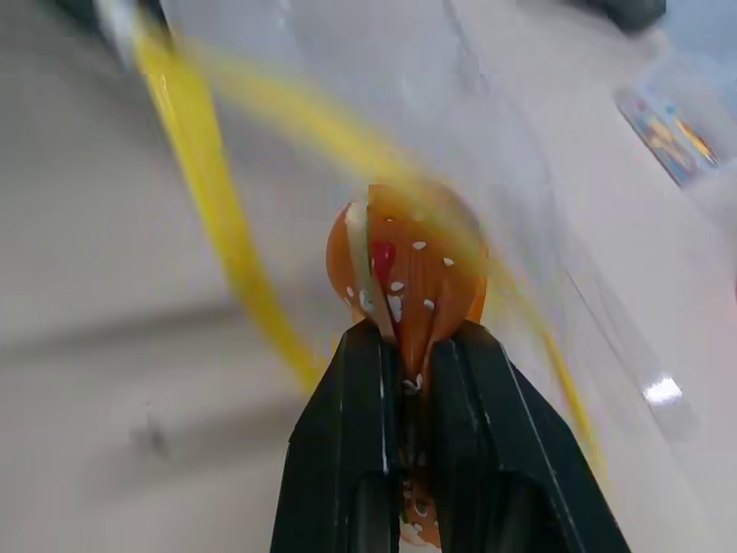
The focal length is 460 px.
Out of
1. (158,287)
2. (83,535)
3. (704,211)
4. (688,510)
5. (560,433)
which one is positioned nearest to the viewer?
(560,433)

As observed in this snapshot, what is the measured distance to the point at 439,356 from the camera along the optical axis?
7.0cm

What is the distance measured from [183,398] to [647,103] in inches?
15.90

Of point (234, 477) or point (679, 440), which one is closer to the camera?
point (234, 477)

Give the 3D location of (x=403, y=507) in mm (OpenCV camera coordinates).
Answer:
(6, 37, 73)

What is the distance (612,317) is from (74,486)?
23.9 cm

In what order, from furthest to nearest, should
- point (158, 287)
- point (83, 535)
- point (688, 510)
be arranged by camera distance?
point (688, 510) > point (158, 287) > point (83, 535)

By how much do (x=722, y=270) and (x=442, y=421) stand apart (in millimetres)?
348

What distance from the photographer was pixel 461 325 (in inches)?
3.01

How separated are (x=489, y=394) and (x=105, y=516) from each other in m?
0.10

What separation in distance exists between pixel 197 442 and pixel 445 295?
9.2cm

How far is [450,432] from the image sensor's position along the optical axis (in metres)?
0.06

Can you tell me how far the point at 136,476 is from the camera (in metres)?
0.12

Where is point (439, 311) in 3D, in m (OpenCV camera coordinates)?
(0.012, 0.005, 0.074)

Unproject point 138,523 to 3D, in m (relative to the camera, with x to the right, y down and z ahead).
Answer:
(-0.057, 0.062, 0.113)

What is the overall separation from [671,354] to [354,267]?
0.784 feet

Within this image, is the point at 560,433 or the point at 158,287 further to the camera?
the point at 158,287

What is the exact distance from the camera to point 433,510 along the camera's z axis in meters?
0.07

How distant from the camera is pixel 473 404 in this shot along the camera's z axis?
0.06 metres

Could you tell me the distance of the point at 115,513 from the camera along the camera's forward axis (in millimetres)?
112

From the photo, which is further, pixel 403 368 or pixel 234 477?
pixel 234 477

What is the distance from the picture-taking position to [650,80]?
412 millimetres

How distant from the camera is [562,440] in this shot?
6.2 centimetres
